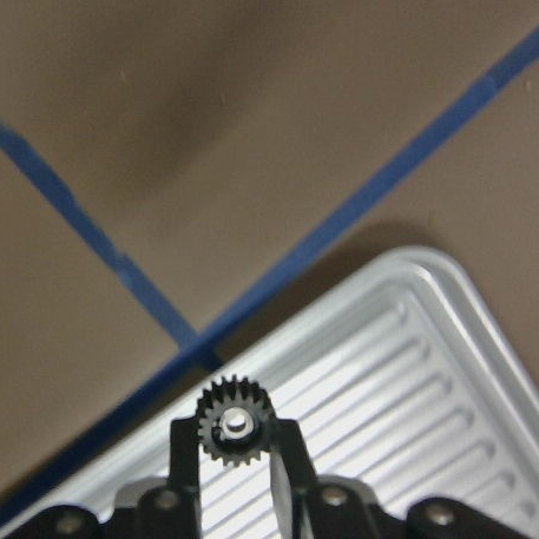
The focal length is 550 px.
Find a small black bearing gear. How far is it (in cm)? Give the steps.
Location: (234, 409)
Endpoints: (229, 463), (239, 380)
Size in pixels = √((239 − 229)² + (463 − 380)²) = 84 px
True size ≈ 2.3 cm
Distance = focal length × true size ÷ size in pixels = 550 × 2.3 ÷ 84 = 15.1 cm
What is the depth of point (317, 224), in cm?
23.5
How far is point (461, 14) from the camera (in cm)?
22.1
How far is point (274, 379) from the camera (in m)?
0.246
